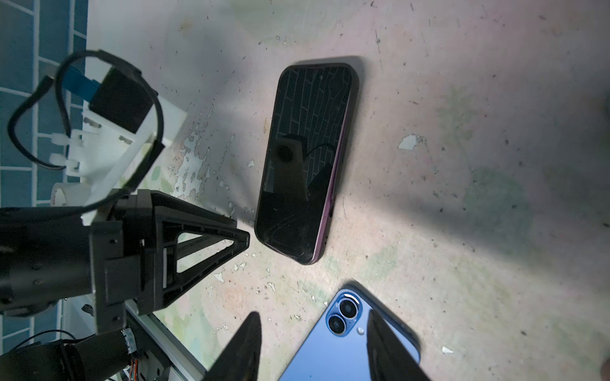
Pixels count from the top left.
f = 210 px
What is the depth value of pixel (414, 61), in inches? 5.8 in
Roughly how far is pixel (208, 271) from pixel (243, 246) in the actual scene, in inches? 1.3 in
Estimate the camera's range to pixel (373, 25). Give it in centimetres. 15.9 cm
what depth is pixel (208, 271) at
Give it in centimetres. 17.9 cm
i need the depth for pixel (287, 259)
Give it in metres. 0.206 m
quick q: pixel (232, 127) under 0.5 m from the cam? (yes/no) yes
